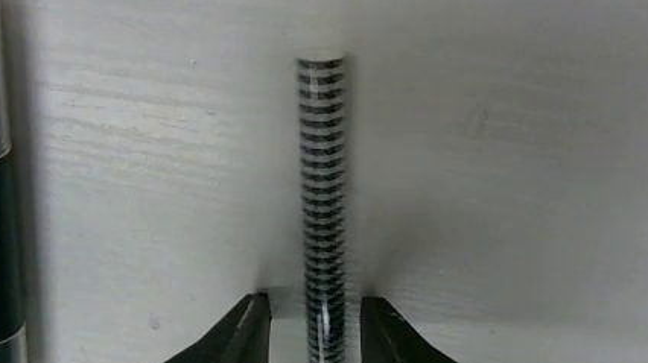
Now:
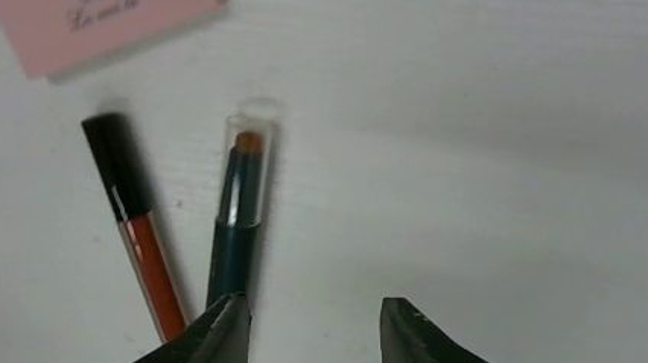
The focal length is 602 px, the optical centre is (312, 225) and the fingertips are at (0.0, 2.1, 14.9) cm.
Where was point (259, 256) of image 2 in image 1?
[17, 211]
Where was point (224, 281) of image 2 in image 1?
out of view
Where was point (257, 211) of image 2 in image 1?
[1, 133]
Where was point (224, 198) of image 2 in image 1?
out of view
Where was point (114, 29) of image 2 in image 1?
out of view
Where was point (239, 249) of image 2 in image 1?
out of view
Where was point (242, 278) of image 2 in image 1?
out of view
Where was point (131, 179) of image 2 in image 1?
out of view
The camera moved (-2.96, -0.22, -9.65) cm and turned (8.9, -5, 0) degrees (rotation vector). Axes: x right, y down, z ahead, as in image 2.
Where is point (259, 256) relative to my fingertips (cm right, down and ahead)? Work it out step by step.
Same point in image 1: (17, 211)
Lens distortion: small
Corrected for the turn = (17, 211) rotated by (-8.9, 5, 0) degrees = (78, 304)
Parallax in x = 78 − 259 = -181 px
Pixels from centre = 78 − 312 = -234 px
Depth = (focal length × move right − pixels from centre × move ahead) ÷ parallax = (602 × (-2.96) − (-234) × (-9.65)) ÷ (-181) = (-1781.92 − 2258.1) ÷ (-181) = -4040.02 ÷ (-181) = 22.3 cm
Right of the camera = (x − centre x) × depth ÷ focal length = (259 − 312) × 22.3 ÷ 602 = -2.0 cm
Down from the camera = (y − centre y) × depth ÷ focal length = (256 − 225) × 22.3 ÷ 602 = 1.1 cm
From the fingertips = (right, down, depth) − fingertips = (-2.0, 1.1, 22.3) − (0.0, 2.1, 14.9) = (-2.0, -1.0, 7.4) cm
Would the fingertips close on that exact spot? no
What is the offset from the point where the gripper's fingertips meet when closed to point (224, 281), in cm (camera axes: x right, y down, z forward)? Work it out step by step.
Same point in image 1: out of view, so can't triangulate
Depth by eye ≈ 22.1 cm
Right of the camera = (x − centre x) × depth ÷ focal length = (224 − 312) × 22.1 ÷ 602 = -3.2 cm
Down from the camera = (y − centre y) × depth ÷ focal length = (281 − 225) × 22.1 ÷ 602 = 2.1 cm
From the fingertips = (right, down, depth) − fingertips = (-3.2, 2.1, 22.1) − (0.0, 2.1, 14.9) = (-3.2, 0.0, 7.2) cm
Would the fingertips close on that exact spot? no
